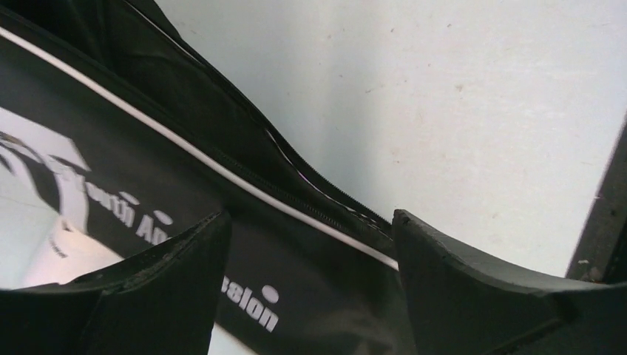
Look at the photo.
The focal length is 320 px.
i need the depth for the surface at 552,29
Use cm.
17.3 cm
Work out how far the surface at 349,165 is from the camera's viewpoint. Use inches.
9.1 in
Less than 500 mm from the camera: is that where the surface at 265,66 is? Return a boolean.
true
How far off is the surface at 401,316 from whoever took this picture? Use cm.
17.5 cm
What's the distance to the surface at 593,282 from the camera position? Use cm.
20.5 cm
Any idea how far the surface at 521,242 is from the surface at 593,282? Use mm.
52 mm
